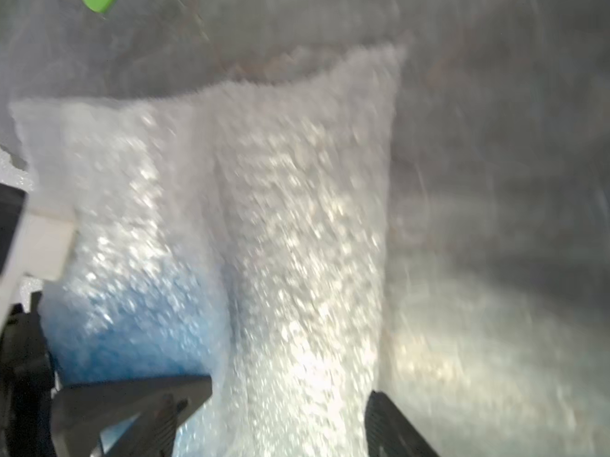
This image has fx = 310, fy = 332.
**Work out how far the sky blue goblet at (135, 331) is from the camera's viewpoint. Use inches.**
Somewhere near 5.5 in.

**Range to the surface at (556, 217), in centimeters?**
I'd estimate 11.2 cm.

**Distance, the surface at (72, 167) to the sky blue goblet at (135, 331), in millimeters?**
76 mm

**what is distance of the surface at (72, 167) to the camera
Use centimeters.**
The camera is 12.2 cm from the surface at (72, 167).

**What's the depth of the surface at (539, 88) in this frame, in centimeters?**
Its depth is about 10.9 cm.

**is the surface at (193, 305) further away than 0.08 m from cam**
yes

